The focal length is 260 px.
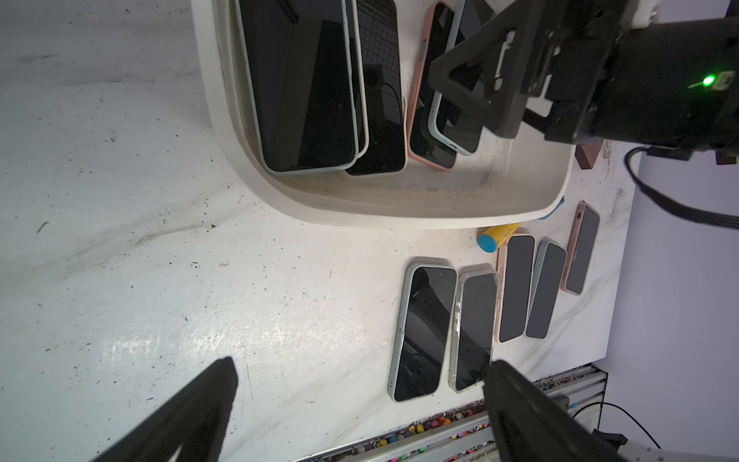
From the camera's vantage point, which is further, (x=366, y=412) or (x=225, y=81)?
(x=366, y=412)

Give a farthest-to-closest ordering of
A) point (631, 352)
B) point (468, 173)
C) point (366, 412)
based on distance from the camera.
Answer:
point (631, 352)
point (468, 173)
point (366, 412)

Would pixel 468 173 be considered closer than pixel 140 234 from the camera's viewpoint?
No

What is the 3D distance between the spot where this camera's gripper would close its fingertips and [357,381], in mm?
208

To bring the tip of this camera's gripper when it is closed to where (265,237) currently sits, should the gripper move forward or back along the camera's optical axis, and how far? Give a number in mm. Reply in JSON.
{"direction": "forward", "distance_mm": 122}

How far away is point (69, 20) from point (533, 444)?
0.959ft

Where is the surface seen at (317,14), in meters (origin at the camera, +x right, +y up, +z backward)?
(-0.033, 0.145, -0.189)

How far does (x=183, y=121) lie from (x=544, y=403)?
239 millimetres

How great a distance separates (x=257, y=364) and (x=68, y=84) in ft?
0.721

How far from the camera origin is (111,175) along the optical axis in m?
0.167

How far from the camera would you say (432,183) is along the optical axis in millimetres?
299

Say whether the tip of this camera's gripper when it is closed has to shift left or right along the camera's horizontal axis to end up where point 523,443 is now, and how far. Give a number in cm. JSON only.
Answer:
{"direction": "right", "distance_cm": 4.9}

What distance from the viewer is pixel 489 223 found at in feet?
0.754

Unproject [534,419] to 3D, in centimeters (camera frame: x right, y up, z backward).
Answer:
(4.8, -5.0, -7.2)

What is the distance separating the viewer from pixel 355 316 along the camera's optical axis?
267 millimetres

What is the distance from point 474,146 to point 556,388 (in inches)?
20.24

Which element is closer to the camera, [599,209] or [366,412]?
[366,412]

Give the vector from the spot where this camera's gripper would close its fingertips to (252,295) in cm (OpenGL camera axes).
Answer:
(-9.2, -0.2, -12.1)

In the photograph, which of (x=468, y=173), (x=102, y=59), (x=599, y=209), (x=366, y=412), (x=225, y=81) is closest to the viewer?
(x=225, y=81)

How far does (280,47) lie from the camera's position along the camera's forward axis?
18.5cm

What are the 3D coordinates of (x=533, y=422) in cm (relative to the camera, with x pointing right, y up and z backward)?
(4.8, -5.1, -7.3)

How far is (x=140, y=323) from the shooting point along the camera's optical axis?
18.2 cm

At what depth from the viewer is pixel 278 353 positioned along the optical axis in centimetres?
23.2

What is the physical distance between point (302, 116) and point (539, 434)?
0.203m

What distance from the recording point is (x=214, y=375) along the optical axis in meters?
0.083

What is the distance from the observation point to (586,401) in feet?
1.946

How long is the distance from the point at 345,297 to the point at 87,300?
0.610 ft
